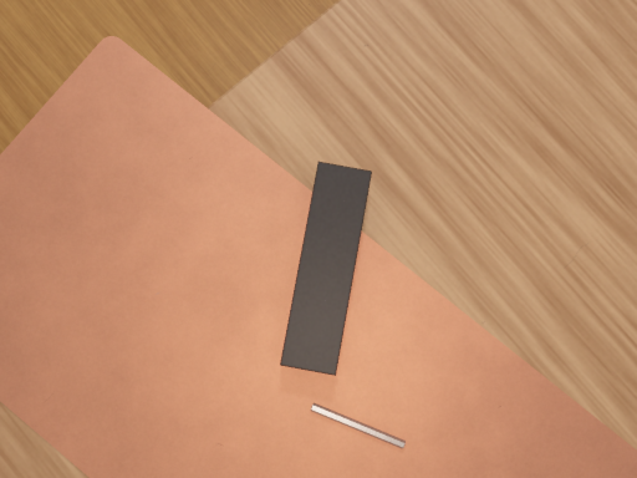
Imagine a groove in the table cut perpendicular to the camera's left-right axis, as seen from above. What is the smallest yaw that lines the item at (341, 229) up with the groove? About 6 degrees
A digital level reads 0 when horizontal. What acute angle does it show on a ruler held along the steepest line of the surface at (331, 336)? About 0 degrees
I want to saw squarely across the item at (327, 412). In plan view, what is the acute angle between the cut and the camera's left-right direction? About 72 degrees
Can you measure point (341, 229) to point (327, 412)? About 10.5 centimetres
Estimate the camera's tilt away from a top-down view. About 7 degrees
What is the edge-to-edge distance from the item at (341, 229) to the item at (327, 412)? About 1.9 centimetres
